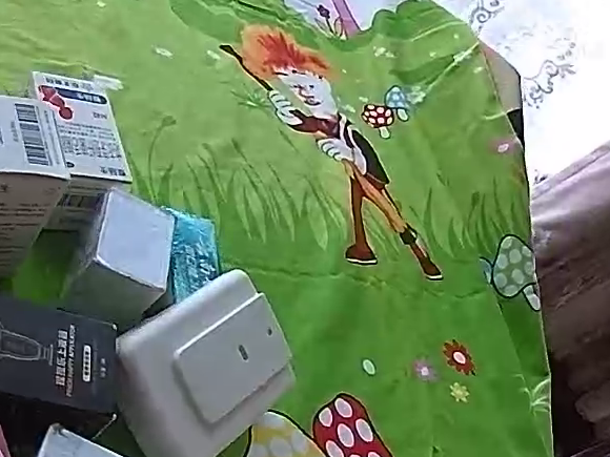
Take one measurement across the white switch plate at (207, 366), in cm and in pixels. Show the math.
Actual size ≈ 6.2 cm
Edges: (164, 311), (241, 434)
Size in the image = √((241 − 164)² + (434 − 311)²) = 145 px
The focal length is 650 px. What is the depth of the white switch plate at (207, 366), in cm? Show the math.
Distance from the camera = focal length × actual size ÷ size in the image = 650 × 6.2 ÷ 145 = 27.8 cm
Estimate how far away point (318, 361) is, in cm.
36.0
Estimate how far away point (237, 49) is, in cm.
49.7
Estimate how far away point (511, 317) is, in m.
0.521
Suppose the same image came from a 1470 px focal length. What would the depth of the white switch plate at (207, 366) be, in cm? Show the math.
Distance from the camera = focal length × actual size ÷ size in the image = 1470 × 6.2 ÷ 145 = 62.9 cm
